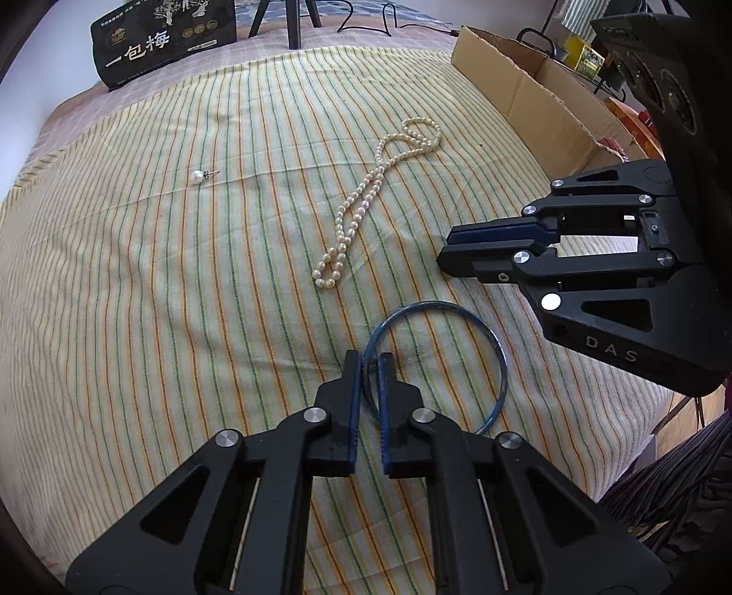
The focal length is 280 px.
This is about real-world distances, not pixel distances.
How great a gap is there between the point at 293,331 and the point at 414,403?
2.38 inches

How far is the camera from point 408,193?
0.503 feet

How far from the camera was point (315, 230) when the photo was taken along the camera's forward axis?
0.137 metres

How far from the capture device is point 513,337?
12.9cm

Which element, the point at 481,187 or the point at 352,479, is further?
the point at 481,187

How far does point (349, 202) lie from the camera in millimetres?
144

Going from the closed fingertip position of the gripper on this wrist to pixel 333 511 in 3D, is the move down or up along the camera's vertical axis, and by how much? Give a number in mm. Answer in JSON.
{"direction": "down", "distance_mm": 55}

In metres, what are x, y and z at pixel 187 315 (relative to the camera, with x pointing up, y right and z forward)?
(-0.012, -0.083, 0.111)

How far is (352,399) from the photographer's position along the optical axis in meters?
0.082

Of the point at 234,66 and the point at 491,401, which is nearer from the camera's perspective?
the point at 491,401

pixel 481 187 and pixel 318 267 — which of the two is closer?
pixel 318 267

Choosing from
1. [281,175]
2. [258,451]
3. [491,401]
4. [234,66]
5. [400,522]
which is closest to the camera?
[258,451]

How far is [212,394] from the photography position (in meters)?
0.100

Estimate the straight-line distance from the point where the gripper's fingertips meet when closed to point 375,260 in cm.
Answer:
4.9

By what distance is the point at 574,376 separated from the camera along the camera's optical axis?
12.3 centimetres

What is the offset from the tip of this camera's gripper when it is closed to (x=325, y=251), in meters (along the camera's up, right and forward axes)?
(0.053, -0.020, 0.003)

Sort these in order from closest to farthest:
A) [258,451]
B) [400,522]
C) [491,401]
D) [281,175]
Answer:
1. [258,451]
2. [400,522]
3. [491,401]
4. [281,175]

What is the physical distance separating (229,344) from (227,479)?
7.2 centimetres

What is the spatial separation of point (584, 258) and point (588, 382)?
9.5 centimetres

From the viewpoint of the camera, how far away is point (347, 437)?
0.068 metres

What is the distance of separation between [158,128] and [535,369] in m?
0.321

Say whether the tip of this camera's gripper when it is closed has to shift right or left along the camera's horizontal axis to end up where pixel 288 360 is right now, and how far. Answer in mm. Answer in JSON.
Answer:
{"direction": "left", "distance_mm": 32}

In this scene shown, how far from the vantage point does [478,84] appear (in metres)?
0.238

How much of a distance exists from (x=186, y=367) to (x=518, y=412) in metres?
0.155

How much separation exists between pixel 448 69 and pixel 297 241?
30.6 centimetres

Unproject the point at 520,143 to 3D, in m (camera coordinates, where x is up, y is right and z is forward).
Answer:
(0.132, 0.139, 0.204)

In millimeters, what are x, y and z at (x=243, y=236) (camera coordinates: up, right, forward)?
(26, -62, 131)
